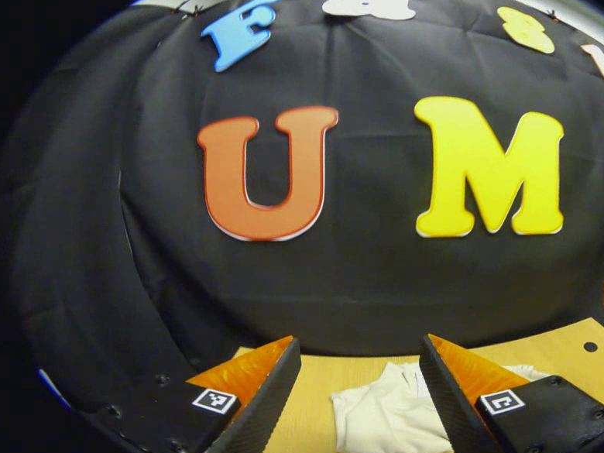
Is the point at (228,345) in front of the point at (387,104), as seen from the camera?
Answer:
No
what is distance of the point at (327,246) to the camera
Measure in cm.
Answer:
Measured from the camera, the point at (327,246) is 35.4 cm away.
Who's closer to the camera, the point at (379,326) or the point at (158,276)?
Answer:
Comparing the point at (379,326) and the point at (158,276), the smaller distance from the camera belongs to the point at (379,326).
